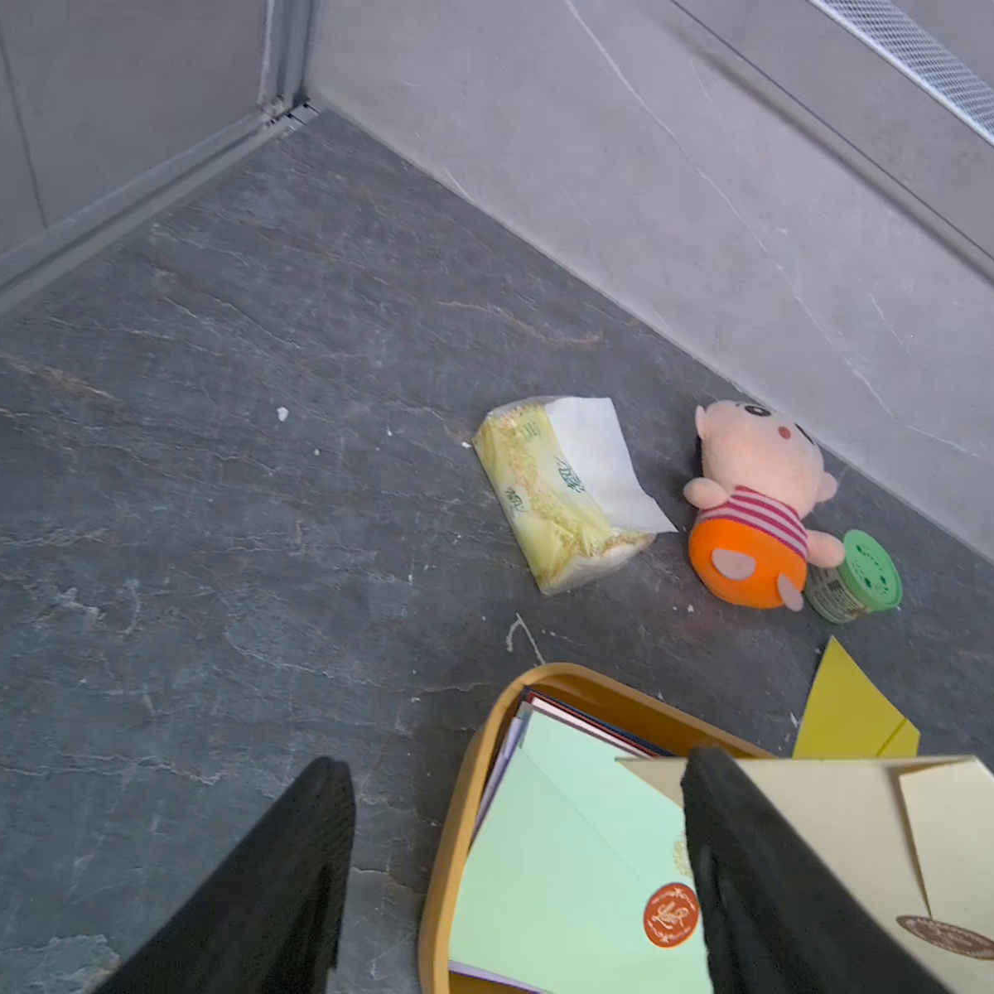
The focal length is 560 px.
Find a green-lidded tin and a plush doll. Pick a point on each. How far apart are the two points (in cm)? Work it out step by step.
Green-lidded tin: pixel (848, 591), depth ≈ 47.9 cm
Plush doll: pixel (765, 481), depth ≈ 44.7 cm
Difference across the image ≈ 12.3 cm
Depth difference = 47.9 - 44.7 = 3.2 cm
Distance = sqrt(difference across the image^2 + depth difference^2) = sqrt(12.3^2 + 3.2^2) = 12.7 cm
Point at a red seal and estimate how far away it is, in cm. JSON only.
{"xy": [672, 913], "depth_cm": 27.8}
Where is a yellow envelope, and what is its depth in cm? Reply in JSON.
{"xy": [854, 726], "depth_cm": 45.5}
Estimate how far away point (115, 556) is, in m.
0.29
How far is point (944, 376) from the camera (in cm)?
60.1
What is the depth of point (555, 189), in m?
0.58
